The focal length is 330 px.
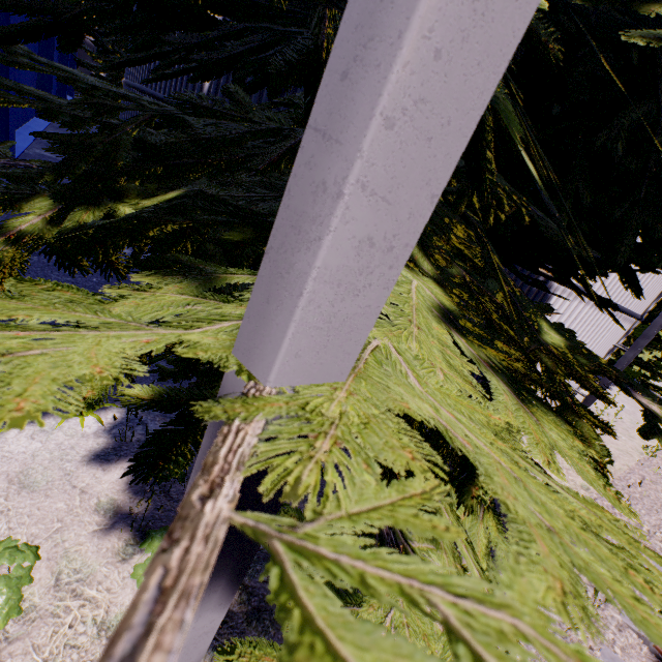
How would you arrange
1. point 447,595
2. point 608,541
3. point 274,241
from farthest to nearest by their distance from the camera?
1. point 608,541
2. point 274,241
3. point 447,595

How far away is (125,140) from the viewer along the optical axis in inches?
92.8

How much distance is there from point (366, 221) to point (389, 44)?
8.0 inches

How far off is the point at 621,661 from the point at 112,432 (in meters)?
4.93

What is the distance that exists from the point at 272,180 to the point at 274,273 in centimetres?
193

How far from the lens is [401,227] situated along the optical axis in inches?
20.6

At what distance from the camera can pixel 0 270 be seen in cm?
187

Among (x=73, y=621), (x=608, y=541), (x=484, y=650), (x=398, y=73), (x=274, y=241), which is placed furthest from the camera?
(x=608, y=541)

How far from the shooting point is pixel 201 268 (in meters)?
1.13

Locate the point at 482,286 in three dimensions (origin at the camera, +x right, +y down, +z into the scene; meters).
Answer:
(1.01, -0.30, 2.21)

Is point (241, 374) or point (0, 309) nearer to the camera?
point (241, 374)

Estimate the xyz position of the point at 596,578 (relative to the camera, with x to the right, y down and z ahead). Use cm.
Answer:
(33, 31, 42)

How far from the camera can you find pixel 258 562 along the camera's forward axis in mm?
2598

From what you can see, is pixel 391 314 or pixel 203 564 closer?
pixel 203 564

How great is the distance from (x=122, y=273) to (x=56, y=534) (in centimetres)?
183

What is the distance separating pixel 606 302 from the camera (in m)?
3.85

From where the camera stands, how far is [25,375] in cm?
46

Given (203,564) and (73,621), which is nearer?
(203,564)

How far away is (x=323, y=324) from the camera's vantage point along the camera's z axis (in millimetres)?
555

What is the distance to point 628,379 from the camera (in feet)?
8.35

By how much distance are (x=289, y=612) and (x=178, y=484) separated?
3.17 m

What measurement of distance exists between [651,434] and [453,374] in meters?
1.99

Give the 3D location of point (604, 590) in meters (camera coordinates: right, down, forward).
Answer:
(0.33, 0.31, 0.40)
